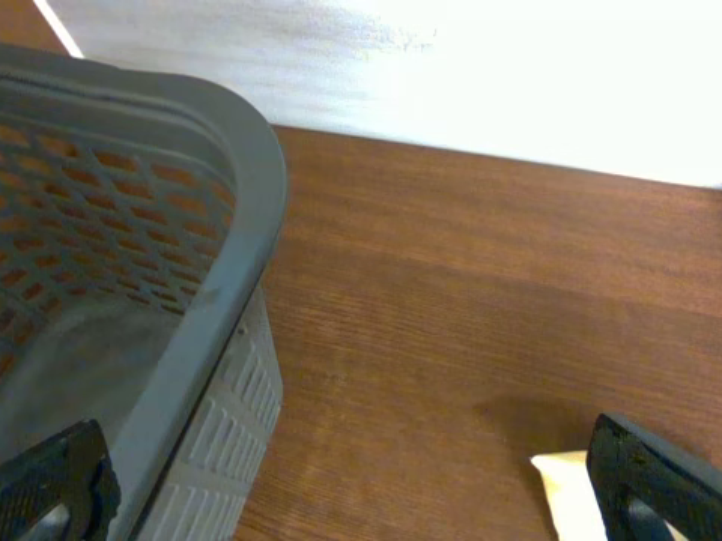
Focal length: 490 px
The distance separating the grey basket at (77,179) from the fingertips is 27.8 cm.
